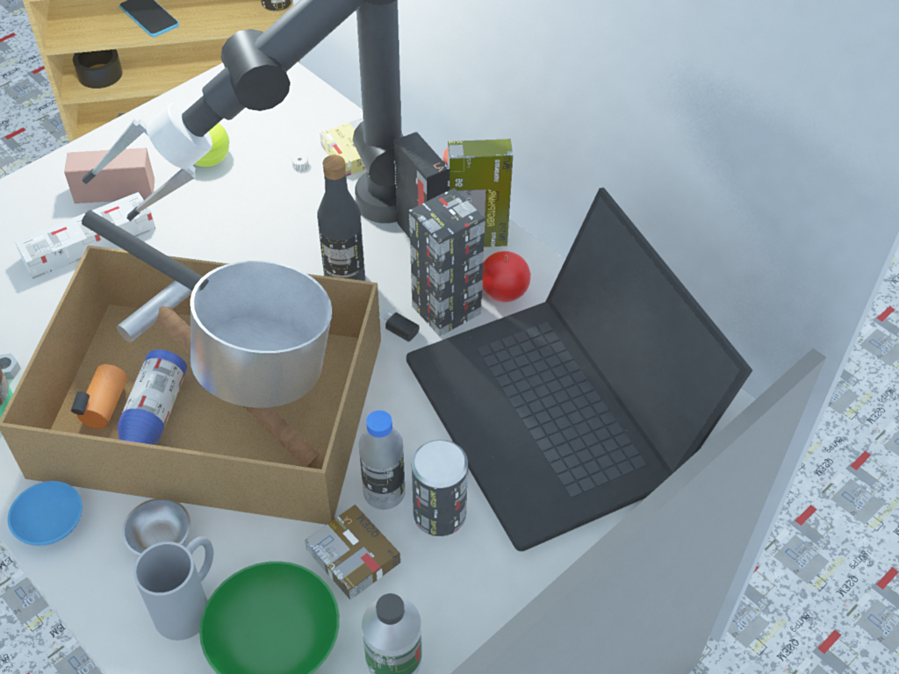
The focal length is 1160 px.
1. Camera-to-point at [44, 621] range? A rough figure will do.
2.2 metres
2. Distance of the box seen at [485, 182] from the lens? A rough figure will do.
1.6 metres
3. What is the depth value of the cap seen at [80, 403]? A rough figure will do.
1.5 metres
4. Checking: how far is the bowl seen at [155, 524] from the can seen at [439, 487]? A rough figure will do.
0.4 metres
5. Which has more distance from the camera: the can seen at [439, 487] or the point at [492, 222]?
The point at [492, 222]
6. Distance to the point at [342, 92] exceeds distance to the point at [229, 376] by how much? A rough figure will do.
0.7 metres
7. Give me the depth of the bowl seen at [155, 524]. A rough figure will do.
1.4 metres
8. distance camera the point at [882, 179]
A rough figure will do.
1.3 metres
